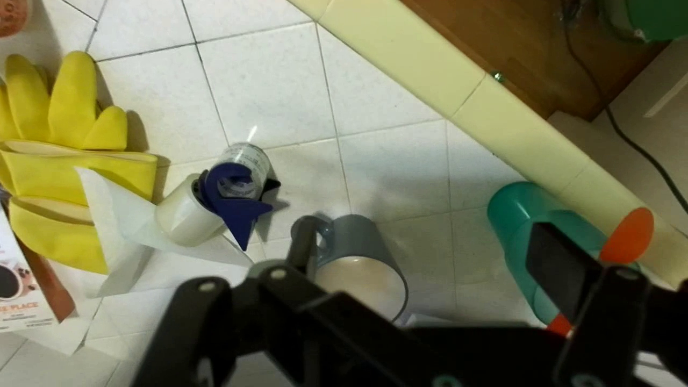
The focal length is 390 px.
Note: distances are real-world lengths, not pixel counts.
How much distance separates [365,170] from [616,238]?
224 millimetres

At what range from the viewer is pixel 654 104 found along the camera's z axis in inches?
44.37

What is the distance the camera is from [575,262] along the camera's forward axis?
0.419ft

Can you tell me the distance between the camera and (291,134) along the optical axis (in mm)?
394

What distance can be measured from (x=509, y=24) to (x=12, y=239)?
50.35 inches

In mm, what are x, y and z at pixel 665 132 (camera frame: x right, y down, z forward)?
(841, -165, 1042)

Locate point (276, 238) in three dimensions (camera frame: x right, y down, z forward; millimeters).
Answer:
(-81, 50, 451)

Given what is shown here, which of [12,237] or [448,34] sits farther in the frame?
[448,34]

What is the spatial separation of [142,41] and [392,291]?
319mm

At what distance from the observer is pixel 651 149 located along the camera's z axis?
105.1 cm

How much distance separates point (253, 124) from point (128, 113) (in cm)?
12.0

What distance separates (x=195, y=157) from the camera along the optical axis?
0.404 metres

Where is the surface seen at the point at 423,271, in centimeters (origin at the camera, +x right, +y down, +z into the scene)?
(9.3, 9.2, 47.6)

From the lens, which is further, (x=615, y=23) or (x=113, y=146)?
(x=615, y=23)

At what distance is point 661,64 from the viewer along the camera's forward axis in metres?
1.193

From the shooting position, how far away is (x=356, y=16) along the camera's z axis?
1.123ft

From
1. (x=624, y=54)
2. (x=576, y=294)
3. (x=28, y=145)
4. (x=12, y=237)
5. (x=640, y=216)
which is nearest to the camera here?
(x=576, y=294)

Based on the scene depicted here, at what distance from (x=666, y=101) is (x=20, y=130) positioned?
1.408 m

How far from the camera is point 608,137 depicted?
3.974 ft

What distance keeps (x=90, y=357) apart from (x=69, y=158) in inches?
12.33

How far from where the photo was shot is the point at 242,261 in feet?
1.486

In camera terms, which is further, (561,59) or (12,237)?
(561,59)

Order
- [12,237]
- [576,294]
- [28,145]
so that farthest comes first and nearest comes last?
[12,237] > [28,145] > [576,294]
